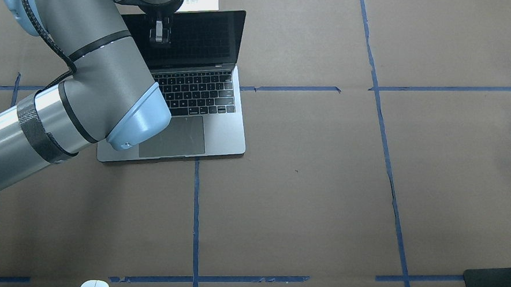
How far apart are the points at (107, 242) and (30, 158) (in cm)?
40.8
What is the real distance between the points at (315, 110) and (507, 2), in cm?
57.5
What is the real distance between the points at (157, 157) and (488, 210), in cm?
67.1
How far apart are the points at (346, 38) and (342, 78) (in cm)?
10.8
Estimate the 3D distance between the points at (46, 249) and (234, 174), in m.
0.392
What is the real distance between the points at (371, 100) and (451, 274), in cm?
37.6
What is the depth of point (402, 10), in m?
0.978
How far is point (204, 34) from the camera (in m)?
0.930
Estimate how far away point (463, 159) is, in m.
0.847
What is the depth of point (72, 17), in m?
0.392
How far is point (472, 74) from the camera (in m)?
0.917
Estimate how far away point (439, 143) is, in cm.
85.6
